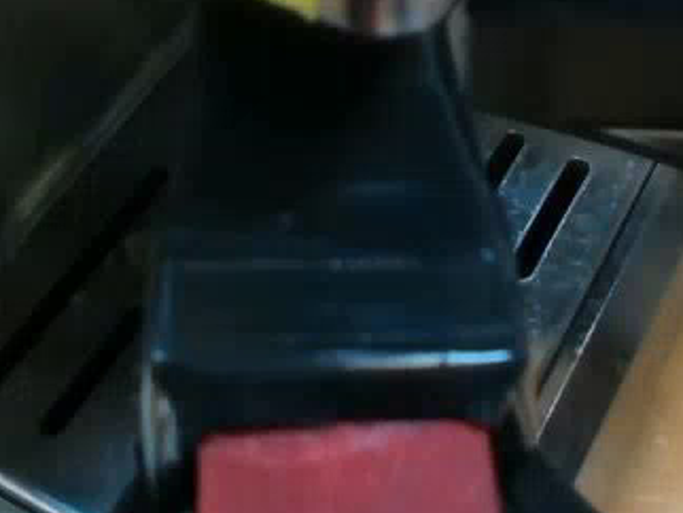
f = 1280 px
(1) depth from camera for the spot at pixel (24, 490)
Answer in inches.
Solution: ~9.3 in
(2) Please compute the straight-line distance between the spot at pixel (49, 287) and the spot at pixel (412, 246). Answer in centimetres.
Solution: ~18.2 cm
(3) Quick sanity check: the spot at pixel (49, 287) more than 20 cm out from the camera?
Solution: Yes
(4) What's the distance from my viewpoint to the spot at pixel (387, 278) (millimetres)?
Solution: ~93 mm
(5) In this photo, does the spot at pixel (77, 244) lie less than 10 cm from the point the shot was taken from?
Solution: No
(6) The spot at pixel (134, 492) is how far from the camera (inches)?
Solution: ~4.0 in
